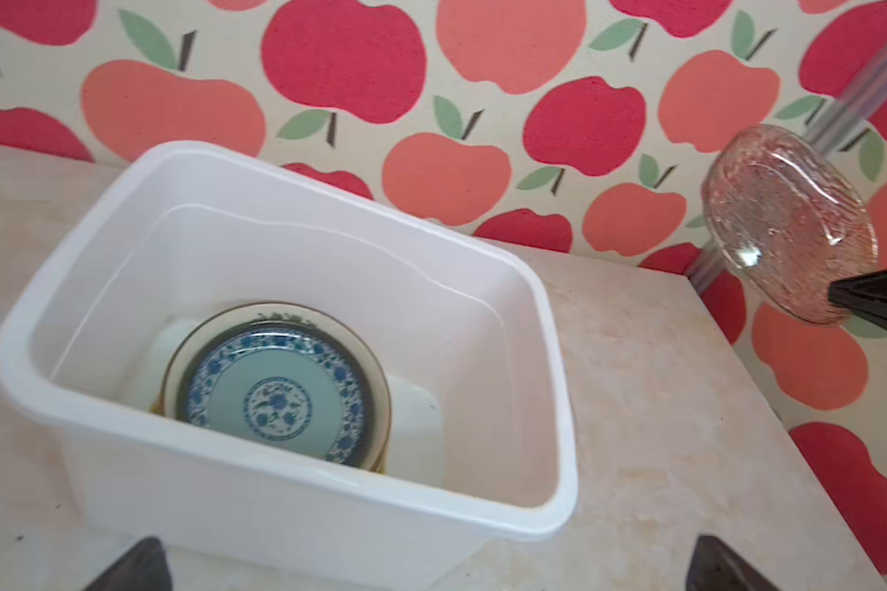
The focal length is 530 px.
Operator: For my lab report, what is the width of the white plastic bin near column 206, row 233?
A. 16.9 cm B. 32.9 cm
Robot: B
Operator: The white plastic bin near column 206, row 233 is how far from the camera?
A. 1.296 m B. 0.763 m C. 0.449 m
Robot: C
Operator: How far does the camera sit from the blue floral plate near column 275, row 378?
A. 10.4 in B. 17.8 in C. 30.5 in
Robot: B
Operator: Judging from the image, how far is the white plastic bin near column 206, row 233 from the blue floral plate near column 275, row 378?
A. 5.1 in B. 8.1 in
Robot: A
